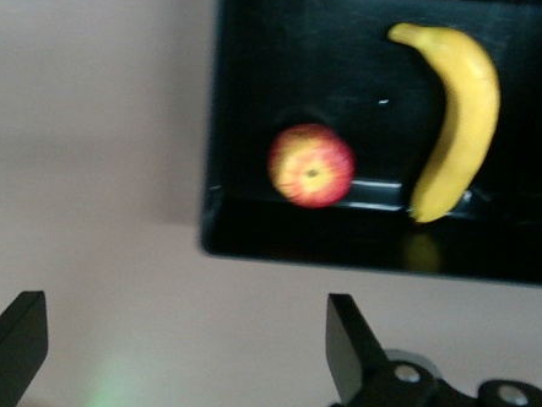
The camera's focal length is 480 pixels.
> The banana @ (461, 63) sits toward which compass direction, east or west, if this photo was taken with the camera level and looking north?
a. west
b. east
b. east
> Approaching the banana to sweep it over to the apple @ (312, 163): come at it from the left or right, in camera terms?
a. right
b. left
a. right
